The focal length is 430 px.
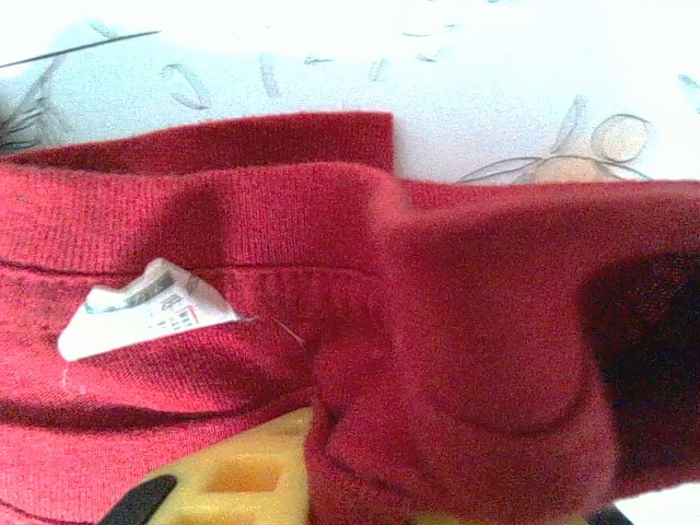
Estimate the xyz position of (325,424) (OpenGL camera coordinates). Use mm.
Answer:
(-5, -26, -69)

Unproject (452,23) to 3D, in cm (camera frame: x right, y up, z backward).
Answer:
(1.6, 4.0, -7.0)

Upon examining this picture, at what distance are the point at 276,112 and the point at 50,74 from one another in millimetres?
51

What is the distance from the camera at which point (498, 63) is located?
7.0 cm

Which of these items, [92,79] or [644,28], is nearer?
[644,28]

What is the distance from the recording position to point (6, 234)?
0.075 metres

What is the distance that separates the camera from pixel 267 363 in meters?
0.084

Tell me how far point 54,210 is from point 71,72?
1.36 inches

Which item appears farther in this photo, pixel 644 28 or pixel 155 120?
pixel 155 120

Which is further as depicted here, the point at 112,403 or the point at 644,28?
the point at 112,403

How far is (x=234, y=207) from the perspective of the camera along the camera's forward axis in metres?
0.073

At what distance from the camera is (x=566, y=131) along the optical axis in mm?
71

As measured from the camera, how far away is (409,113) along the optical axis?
0.076 m

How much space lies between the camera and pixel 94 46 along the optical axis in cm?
8.5

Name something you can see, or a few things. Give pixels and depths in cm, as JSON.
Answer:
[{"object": "small white tag", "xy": [141, 310], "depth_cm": 7.9}, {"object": "ribbed collar", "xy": [197, 219], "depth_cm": 7.4}]

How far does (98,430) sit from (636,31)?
12.5 cm

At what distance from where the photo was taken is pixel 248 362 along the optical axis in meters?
0.084

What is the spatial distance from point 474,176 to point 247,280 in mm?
44
